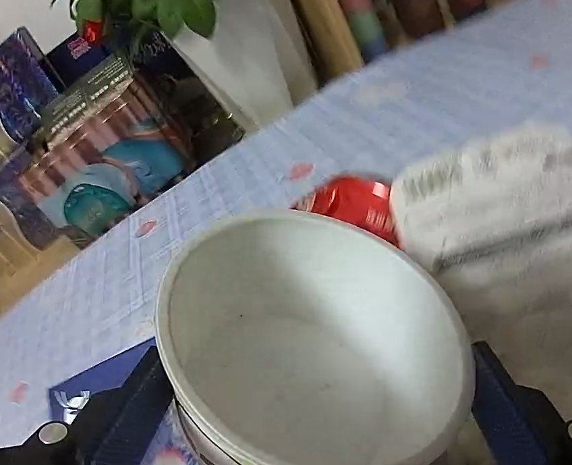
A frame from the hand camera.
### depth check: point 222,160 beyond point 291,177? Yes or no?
yes

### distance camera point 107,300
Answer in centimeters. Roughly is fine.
Depth: 37 cm.

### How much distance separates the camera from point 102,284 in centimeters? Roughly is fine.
About 39 cm.

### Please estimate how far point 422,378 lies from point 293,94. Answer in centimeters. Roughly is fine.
Estimated: 46 cm.

